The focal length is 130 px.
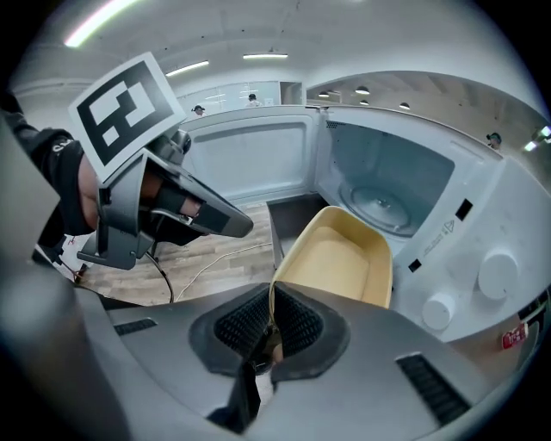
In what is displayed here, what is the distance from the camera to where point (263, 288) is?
0.328 ft

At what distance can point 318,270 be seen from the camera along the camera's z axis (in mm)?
151

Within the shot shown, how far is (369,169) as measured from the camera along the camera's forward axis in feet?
1.276

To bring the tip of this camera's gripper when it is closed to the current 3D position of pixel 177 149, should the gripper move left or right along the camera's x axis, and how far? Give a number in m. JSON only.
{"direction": "left", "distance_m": 0.080}

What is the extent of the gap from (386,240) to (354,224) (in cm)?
5.2

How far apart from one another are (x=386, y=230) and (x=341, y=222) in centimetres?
15.1

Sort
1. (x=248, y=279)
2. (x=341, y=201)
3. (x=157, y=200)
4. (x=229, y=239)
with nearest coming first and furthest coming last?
(x=157, y=200)
(x=341, y=201)
(x=248, y=279)
(x=229, y=239)

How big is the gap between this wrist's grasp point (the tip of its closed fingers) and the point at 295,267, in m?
0.051

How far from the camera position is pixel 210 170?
0.296m

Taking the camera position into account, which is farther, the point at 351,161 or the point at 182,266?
the point at 182,266

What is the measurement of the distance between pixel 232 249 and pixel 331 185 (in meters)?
1.085

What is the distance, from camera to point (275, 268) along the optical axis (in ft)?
3.316

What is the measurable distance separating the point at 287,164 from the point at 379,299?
1.108ft

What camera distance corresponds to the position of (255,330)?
0.081 metres

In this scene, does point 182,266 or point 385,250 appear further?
point 182,266

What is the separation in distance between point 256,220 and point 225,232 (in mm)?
1356

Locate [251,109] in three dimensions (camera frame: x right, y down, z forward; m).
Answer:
(-0.049, -0.227, 0.227)

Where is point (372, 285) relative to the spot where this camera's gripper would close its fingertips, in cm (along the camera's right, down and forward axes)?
(13.6, 3.8, 3.0)

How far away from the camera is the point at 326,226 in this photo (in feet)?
0.592

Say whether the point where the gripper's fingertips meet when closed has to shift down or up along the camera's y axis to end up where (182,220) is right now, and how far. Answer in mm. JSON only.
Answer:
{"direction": "up", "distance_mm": 50}

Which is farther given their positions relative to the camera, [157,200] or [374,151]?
[374,151]

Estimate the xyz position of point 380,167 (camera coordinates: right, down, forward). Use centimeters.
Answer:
(37.4, -17.5, 36.8)

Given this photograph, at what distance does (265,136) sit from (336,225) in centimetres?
25.0

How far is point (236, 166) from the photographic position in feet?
1.009

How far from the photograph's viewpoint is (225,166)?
300mm

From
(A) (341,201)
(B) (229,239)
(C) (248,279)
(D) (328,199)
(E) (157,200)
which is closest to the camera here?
(E) (157,200)

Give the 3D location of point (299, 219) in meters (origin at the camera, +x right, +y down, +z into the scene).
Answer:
(0.064, 0.006, 0.342)
